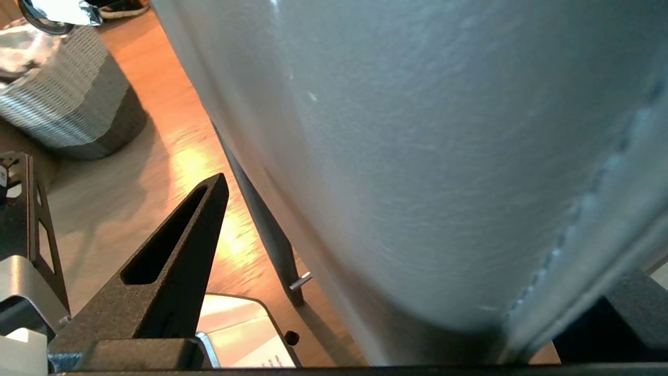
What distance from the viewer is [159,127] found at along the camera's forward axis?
4.236 ft

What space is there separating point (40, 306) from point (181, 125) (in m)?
1.039

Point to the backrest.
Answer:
(443, 157)

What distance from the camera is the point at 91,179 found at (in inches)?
45.19

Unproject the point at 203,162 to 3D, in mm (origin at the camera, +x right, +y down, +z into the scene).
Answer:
(-449, -98, 1122)

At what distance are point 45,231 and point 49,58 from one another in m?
0.813

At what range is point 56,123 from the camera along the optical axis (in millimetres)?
1011

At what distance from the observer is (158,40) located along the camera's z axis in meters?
1.788

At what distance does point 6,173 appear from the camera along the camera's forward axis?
0.435m

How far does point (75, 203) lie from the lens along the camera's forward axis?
1.081m

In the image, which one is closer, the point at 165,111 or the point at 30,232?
the point at 30,232

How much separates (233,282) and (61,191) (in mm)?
789

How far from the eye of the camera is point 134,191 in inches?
42.66

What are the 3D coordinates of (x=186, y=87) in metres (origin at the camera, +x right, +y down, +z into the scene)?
(-0.656, -0.447, 1.443)

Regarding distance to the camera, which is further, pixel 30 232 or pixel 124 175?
pixel 124 175

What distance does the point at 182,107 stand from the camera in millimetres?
1349

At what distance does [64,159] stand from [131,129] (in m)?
0.264

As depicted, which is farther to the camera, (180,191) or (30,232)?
(180,191)
